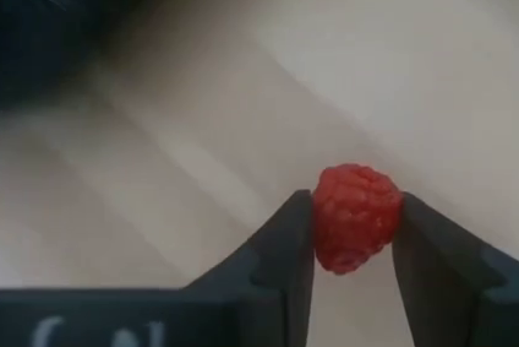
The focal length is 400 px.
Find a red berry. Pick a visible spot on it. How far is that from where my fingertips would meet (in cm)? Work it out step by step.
Where the fingertips would meet: pixel (353, 220), depth ≈ 10.9 cm
Red berry: pixel (358, 196), depth ≈ 9.0 cm
Forward = object depth - fingertip depth = 9.0 - 10.9 = -1.9 cm
Right of the fingertips ≈ -0.1 cm
Down from the fingertips ≈ -0.9 cm
Distance = sqrt(forward^2 + right^2 + down^2) = sqrt((-1.9)^2 + (-0.1)^2 + (-0.9)^2) = 2.1 cm
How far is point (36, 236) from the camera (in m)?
0.164
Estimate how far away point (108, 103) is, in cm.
16.5
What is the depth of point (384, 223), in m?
0.091
